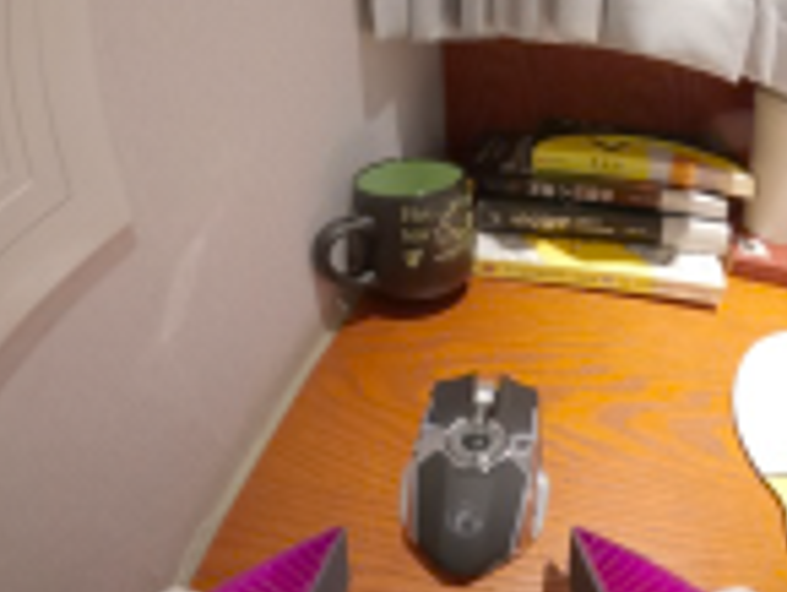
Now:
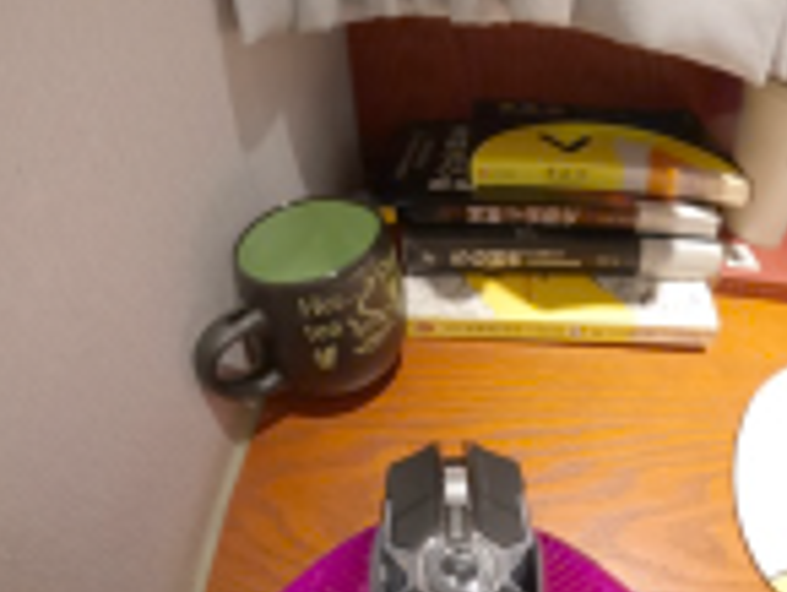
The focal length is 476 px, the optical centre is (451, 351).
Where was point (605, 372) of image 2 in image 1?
[628, 313]
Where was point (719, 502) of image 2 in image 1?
[717, 411]
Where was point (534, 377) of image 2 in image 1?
[571, 310]
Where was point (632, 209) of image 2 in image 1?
[656, 192]
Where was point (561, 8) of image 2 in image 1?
[590, 30]
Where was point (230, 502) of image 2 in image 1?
[313, 370]
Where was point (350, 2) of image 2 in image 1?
[449, 24]
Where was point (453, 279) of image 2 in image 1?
[514, 237]
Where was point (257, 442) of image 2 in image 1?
[344, 332]
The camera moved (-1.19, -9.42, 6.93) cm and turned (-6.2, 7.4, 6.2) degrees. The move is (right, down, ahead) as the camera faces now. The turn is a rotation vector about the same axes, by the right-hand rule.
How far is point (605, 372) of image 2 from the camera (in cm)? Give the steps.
Same point in image 1: (628, 313)
Lens distortion: too large to triangulate
Depth ≈ 29.3 cm
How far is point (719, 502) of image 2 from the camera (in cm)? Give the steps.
Same point in image 1: (717, 411)
Lens distortion: too large to triangulate
Depth ≈ 22.7 cm
